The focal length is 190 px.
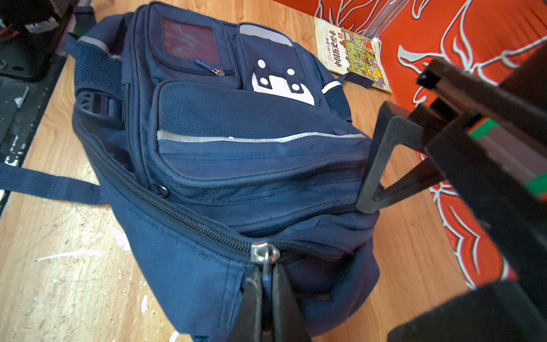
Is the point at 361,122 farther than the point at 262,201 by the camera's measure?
Yes

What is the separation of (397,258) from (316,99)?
308 mm

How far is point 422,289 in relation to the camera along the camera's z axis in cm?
34.2

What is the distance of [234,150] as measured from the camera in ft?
0.539

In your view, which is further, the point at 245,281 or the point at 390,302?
the point at 390,302

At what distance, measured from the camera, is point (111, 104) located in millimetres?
219

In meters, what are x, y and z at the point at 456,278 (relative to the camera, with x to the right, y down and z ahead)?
(0.379, 0.213, 0.383)

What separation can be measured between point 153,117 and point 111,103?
9.1cm

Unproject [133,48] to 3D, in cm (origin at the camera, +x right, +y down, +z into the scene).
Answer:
(-16.7, -13.5, 24.0)

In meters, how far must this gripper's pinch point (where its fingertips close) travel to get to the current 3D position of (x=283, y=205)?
0.055

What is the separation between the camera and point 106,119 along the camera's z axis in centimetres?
20.5

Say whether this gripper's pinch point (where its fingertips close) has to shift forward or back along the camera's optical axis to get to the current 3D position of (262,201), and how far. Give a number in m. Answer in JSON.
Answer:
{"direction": "forward", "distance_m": 0.050}

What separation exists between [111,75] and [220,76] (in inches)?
5.35

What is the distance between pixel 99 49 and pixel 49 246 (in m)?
0.214

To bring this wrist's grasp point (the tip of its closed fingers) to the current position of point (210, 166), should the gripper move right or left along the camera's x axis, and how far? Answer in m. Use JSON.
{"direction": "left", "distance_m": 0.043}

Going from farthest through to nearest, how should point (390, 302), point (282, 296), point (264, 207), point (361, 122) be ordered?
point (361, 122) → point (390, 302) → point (264, 207) → point (282, 296)

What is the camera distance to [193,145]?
161 millimetres

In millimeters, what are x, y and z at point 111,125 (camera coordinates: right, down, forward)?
(-169, -39, 209)

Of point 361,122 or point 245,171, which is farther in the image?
point 361,122

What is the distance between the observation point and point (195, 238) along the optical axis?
0.111 metres

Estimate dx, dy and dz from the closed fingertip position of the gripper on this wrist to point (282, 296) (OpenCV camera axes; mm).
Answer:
(7, -4, -23)

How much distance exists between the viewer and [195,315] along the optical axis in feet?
0.360

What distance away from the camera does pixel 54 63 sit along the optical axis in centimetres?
26.6

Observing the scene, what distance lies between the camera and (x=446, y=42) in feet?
1.562

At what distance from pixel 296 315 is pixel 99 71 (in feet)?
0.991

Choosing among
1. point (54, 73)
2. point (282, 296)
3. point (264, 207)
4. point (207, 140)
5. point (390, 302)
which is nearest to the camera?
point (282, 296)

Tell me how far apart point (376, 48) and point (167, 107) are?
69.9 centimetres
